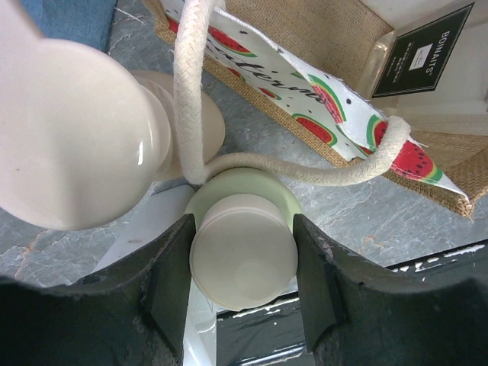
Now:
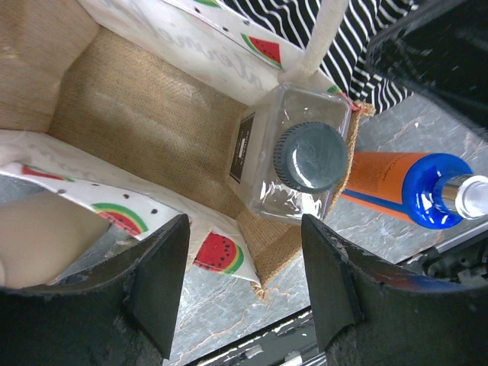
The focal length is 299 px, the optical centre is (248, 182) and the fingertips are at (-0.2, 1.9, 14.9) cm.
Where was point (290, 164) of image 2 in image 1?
out of view
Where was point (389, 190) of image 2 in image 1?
out of view
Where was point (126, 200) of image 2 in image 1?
[328, 80]
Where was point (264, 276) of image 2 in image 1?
[469, 192]
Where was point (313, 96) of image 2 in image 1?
out of view
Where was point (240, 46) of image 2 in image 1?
out of view
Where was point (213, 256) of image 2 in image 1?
[408, 163]
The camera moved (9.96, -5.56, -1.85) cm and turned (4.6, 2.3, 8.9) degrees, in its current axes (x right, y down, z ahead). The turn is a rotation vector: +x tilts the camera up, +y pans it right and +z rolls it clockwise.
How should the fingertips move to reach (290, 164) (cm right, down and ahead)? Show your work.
In image 1: out of view, so can't triangulate
Depth by eye ≈ 14.0 cm
Right of the camera = (x − centre x) × depth / focal length = (290 − 248) × 14.0 / 299 = 2.0 cm
Down from the camera = (y − centre y) × depth / focal length = (164 − 182) × 14.0 / 299 = -0.8 cm
Offset = (right, down, depth) − fingertips = (2.0, -0.8, 14.0) − (-0.2, 1.9, 14.9) = (2.2, -2.7, -0.9) cm
Between the fingers? no
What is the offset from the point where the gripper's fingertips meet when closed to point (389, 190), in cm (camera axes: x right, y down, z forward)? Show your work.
In image 1: out of view, so can't triangulate
Depth by eye ≈ 22.8 cm
Right of the camera = (x − centre x) × depth / focal length = (389 − 248) × 22.8 / 299 = 10.8 cm
Down from the camera = (y − centre y) × depth / focal length = (190 − 182) × 22.8 / 299 = 0.6 cm
Offset = (right, down, depth) − fingertips = (10.8, 0.6, 22.8) − (-0.2, 1.9, 14.9) = (11.0, -1.3, 7.9) cm
Between the fingers? no
